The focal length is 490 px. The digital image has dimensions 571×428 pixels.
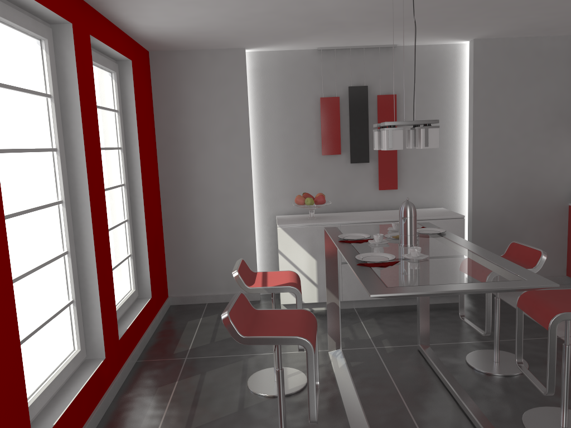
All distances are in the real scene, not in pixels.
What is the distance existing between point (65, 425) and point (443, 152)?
14.3 ft

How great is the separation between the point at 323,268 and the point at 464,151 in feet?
6.77

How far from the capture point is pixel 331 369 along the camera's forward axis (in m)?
3.60

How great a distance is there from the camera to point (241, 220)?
16.9ft

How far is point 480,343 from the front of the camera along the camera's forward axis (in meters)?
3.93

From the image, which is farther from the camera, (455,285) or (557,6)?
(557,6)

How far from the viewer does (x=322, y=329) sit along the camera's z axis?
4375 mm

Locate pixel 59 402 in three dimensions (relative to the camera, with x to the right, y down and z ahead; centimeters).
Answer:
(-123, 102, 268)

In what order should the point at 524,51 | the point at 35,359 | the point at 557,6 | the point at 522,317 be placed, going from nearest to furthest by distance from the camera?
the point at 35,359, the point at 522,317, the point at 557,6, the point at 524,51

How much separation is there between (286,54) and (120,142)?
199 cm

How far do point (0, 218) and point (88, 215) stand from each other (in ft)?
3.41

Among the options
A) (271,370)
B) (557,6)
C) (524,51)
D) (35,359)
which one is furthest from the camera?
(524,51)

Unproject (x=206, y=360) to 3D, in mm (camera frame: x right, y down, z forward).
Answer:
(-611, 1138, 3831)

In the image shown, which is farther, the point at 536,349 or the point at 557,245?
the point at 557,245

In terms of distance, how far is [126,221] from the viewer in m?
4.25

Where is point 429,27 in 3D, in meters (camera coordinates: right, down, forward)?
(1.27, -1.65, 4.36)

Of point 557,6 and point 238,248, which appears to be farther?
point 238,248

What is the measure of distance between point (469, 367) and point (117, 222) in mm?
2914

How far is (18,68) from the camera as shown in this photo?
8.28 ft

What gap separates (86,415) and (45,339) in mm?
550

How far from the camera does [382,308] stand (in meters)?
4.84

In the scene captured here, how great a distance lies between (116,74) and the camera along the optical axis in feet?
13.6

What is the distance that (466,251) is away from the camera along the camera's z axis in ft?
9.03
